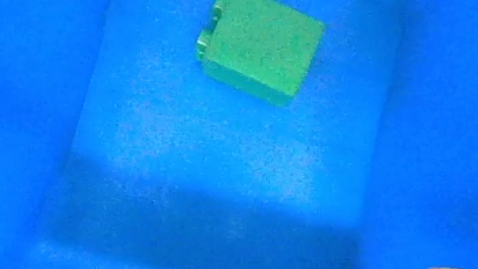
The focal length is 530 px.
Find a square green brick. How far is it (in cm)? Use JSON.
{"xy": [261, 47], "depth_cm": 19.8}
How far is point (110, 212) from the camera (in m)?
0.218
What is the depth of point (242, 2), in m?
0.200
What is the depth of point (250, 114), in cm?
22.7
